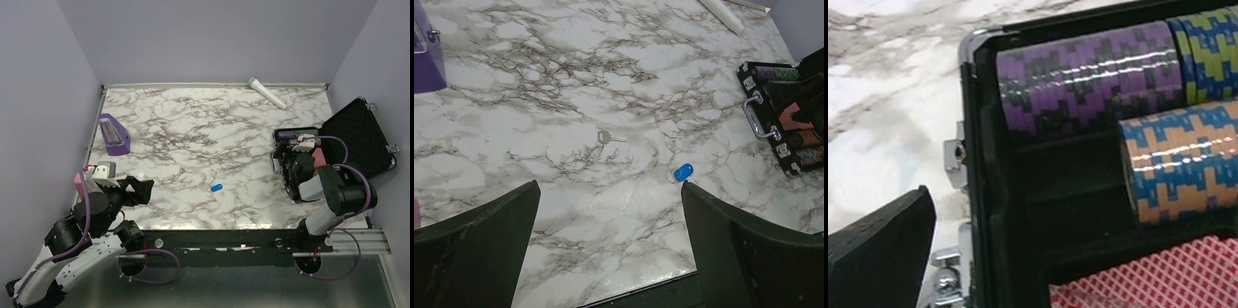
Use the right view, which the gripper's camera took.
<question>What depth would a depth sensor at the camera report for the surface at [1020, 46]?</question>
<answer>21.7 cm</answer>
<question>Which is farther from the spot the photo was taken from, the surface at [1069, 18] or the surface at [857, 54]?</question>
<answer>the surface at [857, 54]</answer>
<question>How far is it from the surface at [857, 54] over to the surface at [1020, 46]?</question>
<answer>10.5 cm</answer>
